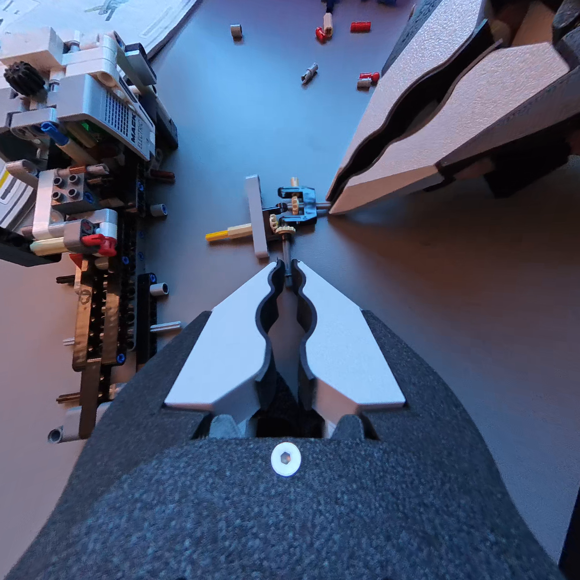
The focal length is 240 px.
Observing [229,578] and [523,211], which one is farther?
[523,211]

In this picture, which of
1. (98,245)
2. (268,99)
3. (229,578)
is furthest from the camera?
(268,99)

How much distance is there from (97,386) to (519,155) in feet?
0.72

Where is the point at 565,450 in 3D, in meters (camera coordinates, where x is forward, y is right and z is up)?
(0.121, 0.137, -0.080)

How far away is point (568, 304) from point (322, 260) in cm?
14.0

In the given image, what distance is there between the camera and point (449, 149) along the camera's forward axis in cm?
9.9

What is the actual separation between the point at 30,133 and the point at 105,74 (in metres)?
0.05

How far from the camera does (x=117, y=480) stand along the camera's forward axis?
0.05 m

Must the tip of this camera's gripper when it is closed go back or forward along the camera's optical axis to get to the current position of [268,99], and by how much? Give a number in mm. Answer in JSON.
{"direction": "forward", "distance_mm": 35}

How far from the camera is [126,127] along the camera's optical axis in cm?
12.9

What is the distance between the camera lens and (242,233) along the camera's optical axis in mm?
155

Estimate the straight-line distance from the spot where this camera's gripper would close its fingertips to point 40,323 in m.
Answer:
0.16

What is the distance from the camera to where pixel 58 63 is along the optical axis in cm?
11.7

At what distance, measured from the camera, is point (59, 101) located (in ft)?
0.37

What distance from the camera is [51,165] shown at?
5.17 inches

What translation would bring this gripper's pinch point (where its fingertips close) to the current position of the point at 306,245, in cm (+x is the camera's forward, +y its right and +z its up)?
(0.4, 1.1, 1.5)

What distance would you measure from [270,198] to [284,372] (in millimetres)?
114

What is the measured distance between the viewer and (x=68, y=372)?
0.15 m

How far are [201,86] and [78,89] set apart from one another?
11.1 cm

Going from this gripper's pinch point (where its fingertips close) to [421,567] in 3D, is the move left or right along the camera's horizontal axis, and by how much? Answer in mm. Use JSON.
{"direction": "right", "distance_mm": 20}

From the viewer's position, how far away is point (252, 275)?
154 millimetres

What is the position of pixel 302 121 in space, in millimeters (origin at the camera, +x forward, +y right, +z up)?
(181, 9, 125)

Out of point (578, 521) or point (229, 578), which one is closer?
point (229, 578)

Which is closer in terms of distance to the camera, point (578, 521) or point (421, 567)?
point (421, 567)

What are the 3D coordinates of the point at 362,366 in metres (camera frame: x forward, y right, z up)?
(0.074, 0.022, -0.023)

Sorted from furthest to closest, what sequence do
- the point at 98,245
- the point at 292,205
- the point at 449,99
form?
1. the point at 292,205
2. the point at 98,245
3. the point at 449,99

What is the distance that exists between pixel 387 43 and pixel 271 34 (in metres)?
0.10
